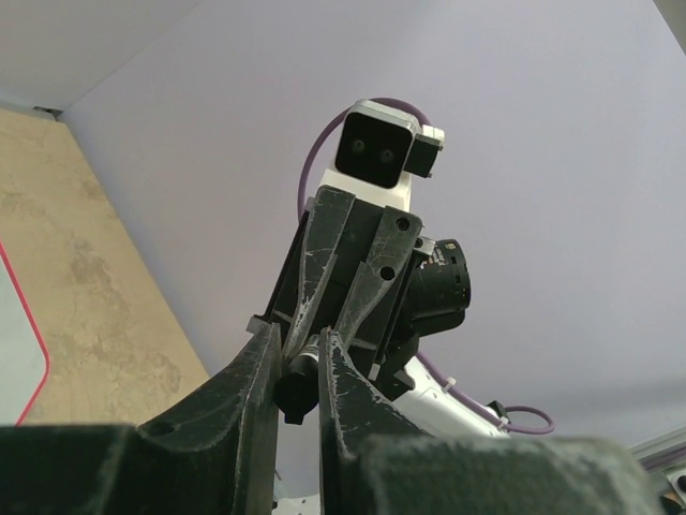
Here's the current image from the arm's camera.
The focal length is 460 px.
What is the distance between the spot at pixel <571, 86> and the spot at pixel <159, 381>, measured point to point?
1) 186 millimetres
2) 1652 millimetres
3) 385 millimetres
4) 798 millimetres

4

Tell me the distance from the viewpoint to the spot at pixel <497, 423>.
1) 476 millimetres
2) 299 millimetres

1

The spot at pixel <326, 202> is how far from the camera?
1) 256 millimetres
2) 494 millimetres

1

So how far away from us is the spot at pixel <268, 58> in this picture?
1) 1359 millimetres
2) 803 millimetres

2

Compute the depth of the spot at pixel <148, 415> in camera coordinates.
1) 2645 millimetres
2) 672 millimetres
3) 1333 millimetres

2

